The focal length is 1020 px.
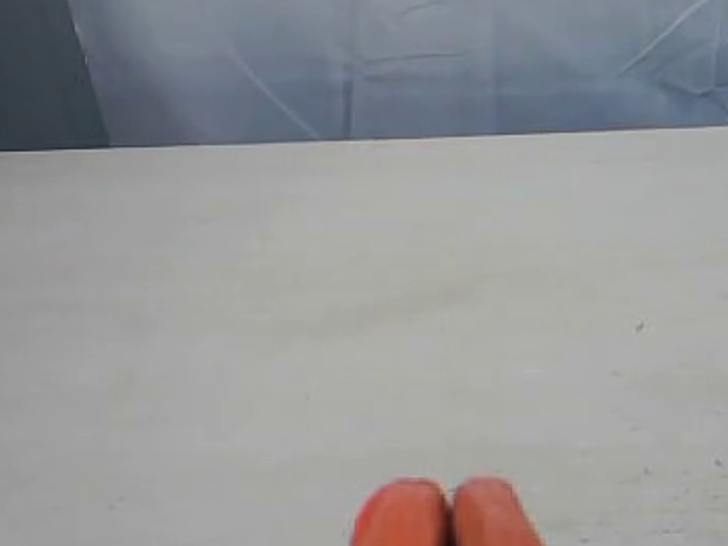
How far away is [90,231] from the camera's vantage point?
61.6 centimetres

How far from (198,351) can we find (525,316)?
0.16m

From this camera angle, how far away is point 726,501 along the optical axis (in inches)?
14.69

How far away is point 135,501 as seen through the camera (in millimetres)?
408

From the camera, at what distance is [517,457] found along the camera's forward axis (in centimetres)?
40.6

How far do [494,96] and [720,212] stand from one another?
232 mm

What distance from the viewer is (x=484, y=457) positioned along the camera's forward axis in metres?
0.41

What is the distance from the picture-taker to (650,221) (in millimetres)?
566

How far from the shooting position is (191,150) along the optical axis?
0.71 metres

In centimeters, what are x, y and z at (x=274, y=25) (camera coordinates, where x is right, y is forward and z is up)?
(-6.4, 75.1, 17.9)

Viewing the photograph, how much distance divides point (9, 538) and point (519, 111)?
48.5 centimetres

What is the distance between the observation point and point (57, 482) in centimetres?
42.3

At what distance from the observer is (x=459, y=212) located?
595 mm

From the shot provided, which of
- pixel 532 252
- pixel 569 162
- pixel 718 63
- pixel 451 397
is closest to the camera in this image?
pixel 451 397

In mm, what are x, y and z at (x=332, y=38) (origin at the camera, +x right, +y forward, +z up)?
(-22, 749, 170)

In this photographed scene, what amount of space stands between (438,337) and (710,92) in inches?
14.19

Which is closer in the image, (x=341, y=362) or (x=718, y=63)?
(x=341, y=362)

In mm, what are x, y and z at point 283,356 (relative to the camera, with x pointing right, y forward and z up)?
(-38, 484, -39)

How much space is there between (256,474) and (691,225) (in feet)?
0.94

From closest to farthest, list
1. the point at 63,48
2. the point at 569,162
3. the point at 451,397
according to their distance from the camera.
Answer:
the point at 451,397 < the point at 569,162 < the point at 63,48

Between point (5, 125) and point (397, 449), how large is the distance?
537 mm

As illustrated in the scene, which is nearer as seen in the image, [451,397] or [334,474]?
[334,474]
